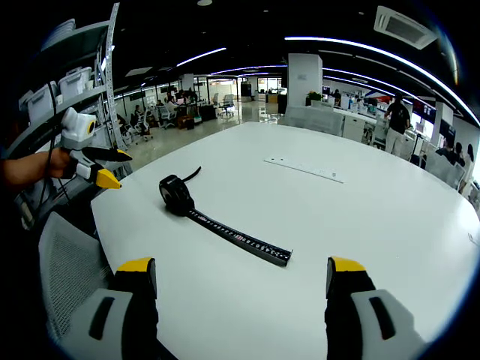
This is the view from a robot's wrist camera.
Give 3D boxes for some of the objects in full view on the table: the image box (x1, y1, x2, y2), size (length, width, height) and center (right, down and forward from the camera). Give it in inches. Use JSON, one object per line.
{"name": "black tape measure", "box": [159, 168, 292, 267], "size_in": [11.9, 2.7, 3.1], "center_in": [-1.6, 2.6, 11.8]}

